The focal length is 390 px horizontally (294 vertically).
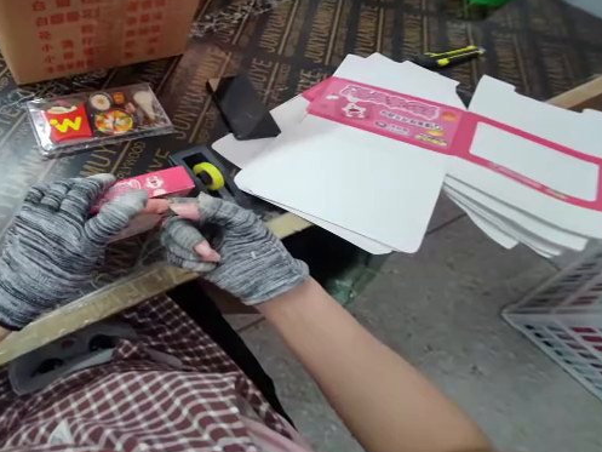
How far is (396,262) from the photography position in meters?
1.353

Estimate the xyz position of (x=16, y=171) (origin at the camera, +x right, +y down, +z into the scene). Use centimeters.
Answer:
(-34.4, -7.7, 40.5)

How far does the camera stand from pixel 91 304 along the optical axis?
39.6cm

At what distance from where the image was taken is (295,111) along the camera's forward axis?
60.2 cm

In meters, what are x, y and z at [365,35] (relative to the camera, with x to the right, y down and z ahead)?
(0.122, -0.444, 0.727)

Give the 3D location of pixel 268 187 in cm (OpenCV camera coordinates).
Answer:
(-3.6, -6.3, 53.3)

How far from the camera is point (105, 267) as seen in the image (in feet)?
1.418

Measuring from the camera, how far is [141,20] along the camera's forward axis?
429mm

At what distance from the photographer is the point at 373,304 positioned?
1325mm

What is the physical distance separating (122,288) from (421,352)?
1.092 meters

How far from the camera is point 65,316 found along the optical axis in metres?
0.380

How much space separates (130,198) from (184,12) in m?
0.420

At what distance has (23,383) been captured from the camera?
421mm

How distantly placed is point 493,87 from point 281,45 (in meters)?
0.322

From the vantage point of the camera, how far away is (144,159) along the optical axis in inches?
19.20

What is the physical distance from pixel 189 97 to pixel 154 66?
9.2 cm
